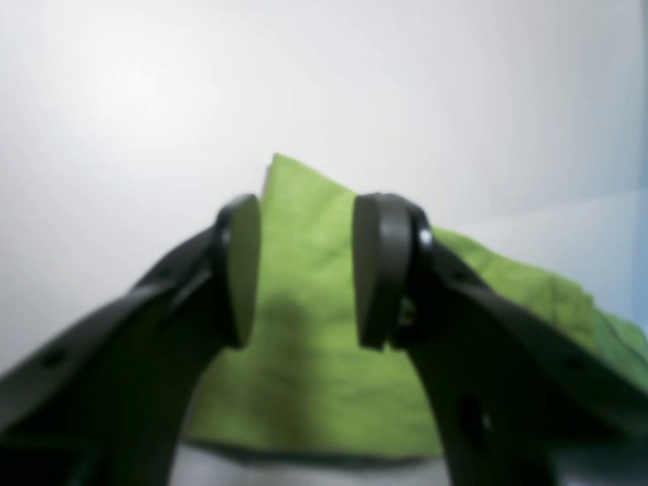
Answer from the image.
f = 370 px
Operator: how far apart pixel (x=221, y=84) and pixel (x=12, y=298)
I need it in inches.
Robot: ~5.0 inches
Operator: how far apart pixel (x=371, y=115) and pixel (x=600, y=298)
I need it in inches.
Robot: ~12.1 inches
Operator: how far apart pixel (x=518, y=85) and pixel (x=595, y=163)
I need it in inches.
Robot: ~5.4 inches
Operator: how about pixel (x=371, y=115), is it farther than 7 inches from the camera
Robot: yes
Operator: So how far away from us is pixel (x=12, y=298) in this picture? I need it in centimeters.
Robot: ~13.2 centimeters
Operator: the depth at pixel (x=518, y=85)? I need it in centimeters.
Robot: ~30.9 centimeters
